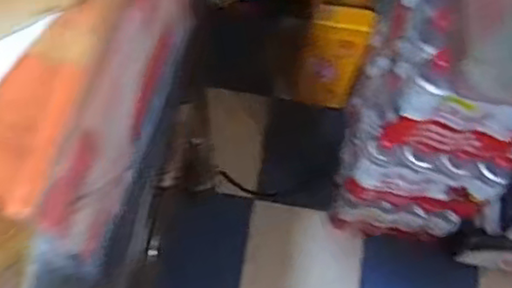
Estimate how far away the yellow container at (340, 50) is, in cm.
134.7
